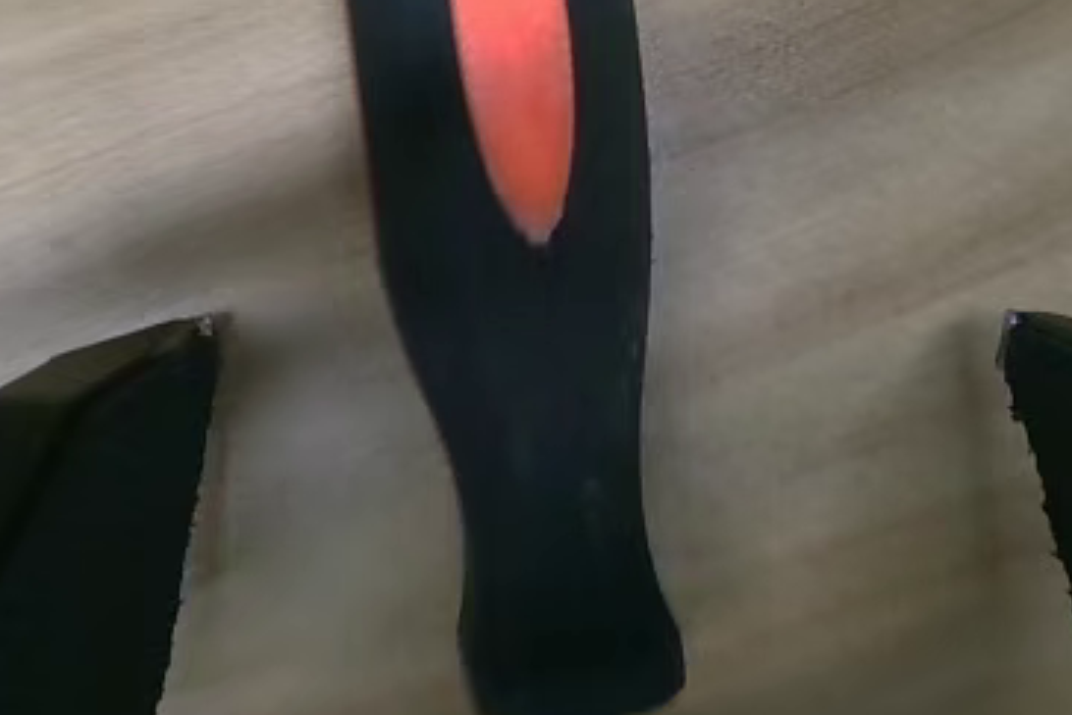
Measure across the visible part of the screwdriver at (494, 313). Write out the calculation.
True size ~ 2.1 cm
Edge pixels: (398, 326), (647, 294)
Size in the image = sqrt((647 - 398)**2 + (326 - 294)**2) = 251 px
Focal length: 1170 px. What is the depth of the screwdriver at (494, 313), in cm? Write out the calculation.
Distance from the camera = focal length * true size / size in the image = 1170 * 2.1 / 251 = 9.8 cm
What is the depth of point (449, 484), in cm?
10.8
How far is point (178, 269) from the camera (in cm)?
10.7
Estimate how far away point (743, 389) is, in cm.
11.0
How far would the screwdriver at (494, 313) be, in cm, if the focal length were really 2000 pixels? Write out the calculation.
Distance from the camera = focal length * true size / size in the image = 2000 * 2.1 / 251 = 16.7 cm
